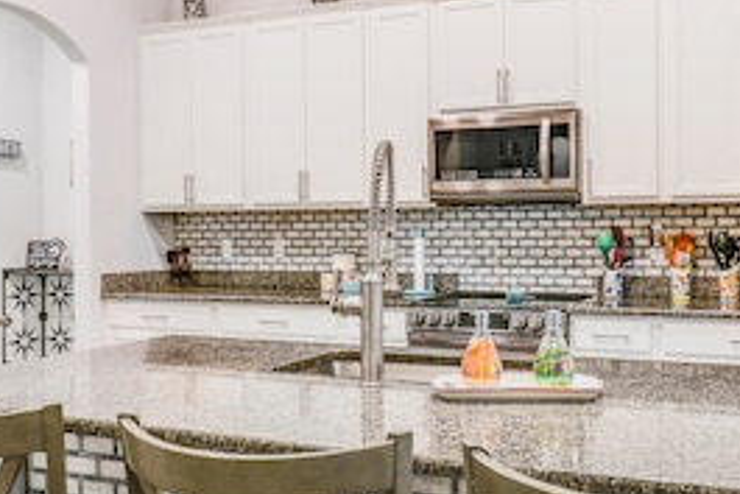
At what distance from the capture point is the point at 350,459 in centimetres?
116

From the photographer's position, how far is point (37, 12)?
15.2ft

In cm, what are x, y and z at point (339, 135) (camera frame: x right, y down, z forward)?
(-15, -57, 475)

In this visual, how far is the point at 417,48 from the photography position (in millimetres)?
4515

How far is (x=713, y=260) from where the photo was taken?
4.16 metres

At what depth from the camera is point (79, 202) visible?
5012mm

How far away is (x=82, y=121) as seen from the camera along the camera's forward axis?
16.4 feet

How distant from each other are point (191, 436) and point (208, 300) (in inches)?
127

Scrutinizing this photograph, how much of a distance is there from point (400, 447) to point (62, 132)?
546cm

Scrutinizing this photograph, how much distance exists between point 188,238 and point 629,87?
2788 millimetres

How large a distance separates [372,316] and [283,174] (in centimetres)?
287

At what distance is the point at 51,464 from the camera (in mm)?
1461

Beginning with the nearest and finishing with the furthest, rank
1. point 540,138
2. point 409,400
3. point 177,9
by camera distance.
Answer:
point 409,400 < point 540,138 < point 177,9

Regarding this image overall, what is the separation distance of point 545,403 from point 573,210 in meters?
2.83

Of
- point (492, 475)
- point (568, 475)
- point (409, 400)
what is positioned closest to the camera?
point (492, 475)

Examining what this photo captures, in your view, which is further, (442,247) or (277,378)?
(442,247)

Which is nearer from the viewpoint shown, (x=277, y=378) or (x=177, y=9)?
(x=277, y=378)

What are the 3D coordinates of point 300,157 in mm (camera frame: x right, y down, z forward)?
(-353, -466, 4856)

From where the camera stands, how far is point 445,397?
179cm

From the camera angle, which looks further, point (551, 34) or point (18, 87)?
point (18, 87)

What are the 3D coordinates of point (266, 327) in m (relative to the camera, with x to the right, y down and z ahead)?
(-0.50, 0.40, 4.61)

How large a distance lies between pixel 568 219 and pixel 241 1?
7.61 ft

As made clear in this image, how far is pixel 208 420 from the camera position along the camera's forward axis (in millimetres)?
1620
